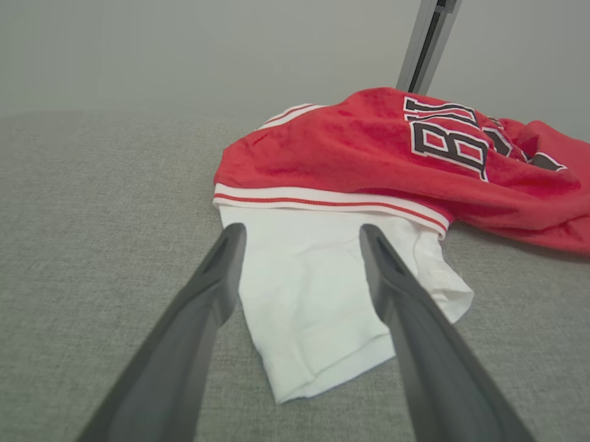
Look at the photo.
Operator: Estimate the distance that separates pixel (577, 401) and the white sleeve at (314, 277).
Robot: About 14.2 cm, straight-line.
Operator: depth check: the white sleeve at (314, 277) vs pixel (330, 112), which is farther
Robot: Pixel (330, 112) is farther.
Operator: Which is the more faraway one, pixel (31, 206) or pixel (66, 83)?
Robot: Pixel (66, 83) is deeper.
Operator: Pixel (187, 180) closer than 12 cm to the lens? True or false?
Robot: false
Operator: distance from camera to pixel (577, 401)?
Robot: About 13.3 cm.
